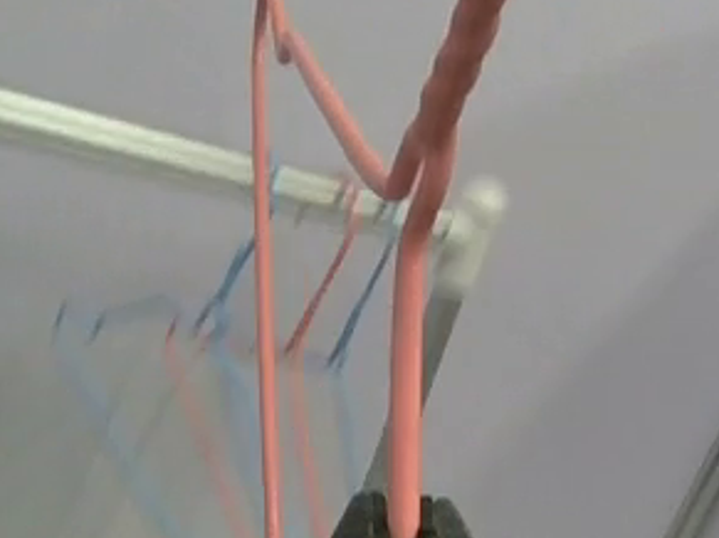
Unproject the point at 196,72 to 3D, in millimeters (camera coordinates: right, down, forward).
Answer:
(-111, -133, 697)

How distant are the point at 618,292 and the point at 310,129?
374 millimetres

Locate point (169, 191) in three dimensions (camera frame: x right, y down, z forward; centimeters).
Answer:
(-14.0, -5.5, 73.7)

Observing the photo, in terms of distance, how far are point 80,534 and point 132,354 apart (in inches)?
6.83

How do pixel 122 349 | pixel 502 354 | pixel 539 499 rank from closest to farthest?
pixel 122 349 < pixel 502 354 < pixel 539 499

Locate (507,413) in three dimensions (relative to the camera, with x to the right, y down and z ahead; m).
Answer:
(0.148, 0.144, 0.944)

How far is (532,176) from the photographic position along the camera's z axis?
851 millimetres

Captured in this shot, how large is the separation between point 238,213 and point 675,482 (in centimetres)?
63.6

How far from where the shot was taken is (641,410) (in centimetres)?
101.7

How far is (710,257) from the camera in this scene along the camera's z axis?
96.9 centimetres

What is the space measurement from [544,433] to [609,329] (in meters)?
0.126

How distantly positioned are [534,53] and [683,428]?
0.485m

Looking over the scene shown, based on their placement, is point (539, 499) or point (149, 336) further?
point (539, 499)

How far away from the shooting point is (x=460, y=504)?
38.16 inches

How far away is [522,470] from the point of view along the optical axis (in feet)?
3.223

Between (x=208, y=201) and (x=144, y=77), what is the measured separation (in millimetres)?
108

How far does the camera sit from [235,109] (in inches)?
28.20

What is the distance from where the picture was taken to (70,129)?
477 mm

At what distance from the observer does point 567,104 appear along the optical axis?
0.836 meters

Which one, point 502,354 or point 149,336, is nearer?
point 149,336

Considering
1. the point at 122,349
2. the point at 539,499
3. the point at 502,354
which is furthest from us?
the point at 539,499

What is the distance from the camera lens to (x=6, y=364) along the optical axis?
738mm
